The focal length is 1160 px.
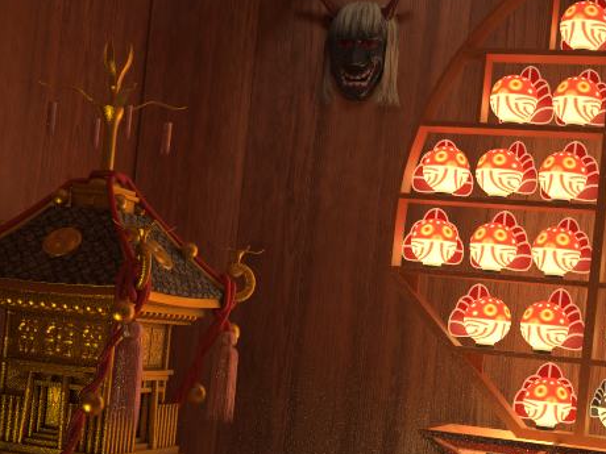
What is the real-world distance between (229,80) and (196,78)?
263mm

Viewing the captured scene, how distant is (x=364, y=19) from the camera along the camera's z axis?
4177 millimetres

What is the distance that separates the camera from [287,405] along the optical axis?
4.22 m

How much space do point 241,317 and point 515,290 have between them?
3.36ft

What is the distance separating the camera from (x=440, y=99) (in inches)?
140

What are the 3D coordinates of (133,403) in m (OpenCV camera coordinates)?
(-0.36, 0.37, 2.46)

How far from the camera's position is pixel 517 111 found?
3.42 meters

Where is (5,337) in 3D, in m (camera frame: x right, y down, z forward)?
(-0.69, 0.26, 2.72)

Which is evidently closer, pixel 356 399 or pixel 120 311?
pixel 120 311

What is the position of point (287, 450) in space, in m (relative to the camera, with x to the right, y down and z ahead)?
(-0.06, 0.81, 4.19)

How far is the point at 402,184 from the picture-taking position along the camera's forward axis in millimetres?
3506

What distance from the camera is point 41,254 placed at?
2.66 metres

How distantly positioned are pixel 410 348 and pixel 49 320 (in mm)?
1693

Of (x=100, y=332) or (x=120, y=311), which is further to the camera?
(x=100, y=332)

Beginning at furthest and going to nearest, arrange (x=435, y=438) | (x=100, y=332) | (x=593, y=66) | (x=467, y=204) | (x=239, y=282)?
(x=239, y=282)
(x=593, y=66)
(x=467, y=204)
(x=435, y=438)
(x=100, y=332)

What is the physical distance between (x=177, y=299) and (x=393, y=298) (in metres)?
1.55

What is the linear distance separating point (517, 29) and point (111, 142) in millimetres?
1790

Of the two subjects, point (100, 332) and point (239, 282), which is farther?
point (239, 282)

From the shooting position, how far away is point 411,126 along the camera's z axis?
13.7 ft

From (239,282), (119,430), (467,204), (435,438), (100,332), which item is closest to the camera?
(119,430)

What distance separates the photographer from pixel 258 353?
4273mm

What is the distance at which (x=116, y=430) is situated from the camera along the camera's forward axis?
244 centimetres

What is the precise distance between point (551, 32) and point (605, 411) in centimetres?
111
